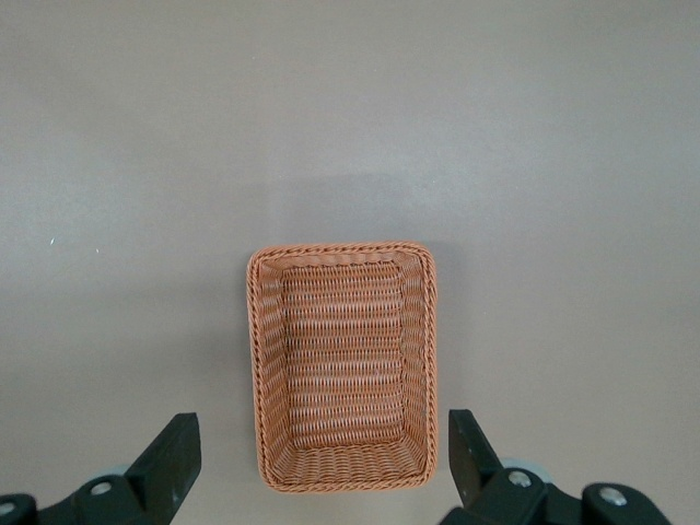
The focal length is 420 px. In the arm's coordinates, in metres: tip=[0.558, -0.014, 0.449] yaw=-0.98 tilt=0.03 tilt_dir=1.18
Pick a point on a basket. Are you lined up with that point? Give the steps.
Basket: pixel (341, 314)
Where the gripper would land: (348, 279)
Error right in the picture ≈ -0.009 m
Error up in the picture ≈ -0.049 m
Picture right, in the arm's axes = (cos(yaw), sin(yaw)) = (cos(-0.98), sin(-0.98)) = (0.557, -0.830)
Picture up, in the arm's axes = (-sin(yaw), cos(yaw)) = (0.830, 0.557)
Move = error right × picture right + error up × picture up = -0.009 × (0.557, -0.830) + (-0.049) × (0.830, 0.557) = (-0.046, -0.020) m
New position = tip + move = (0.558, -0.014) + (-0.046, -0.020) = (0.512, -0.034) m
Length of the move = √((-0.046)² + (-0.020)²) = 0.050 m
Lined up (within 0.02 m)? 0.050 ≥ 0.02, so no
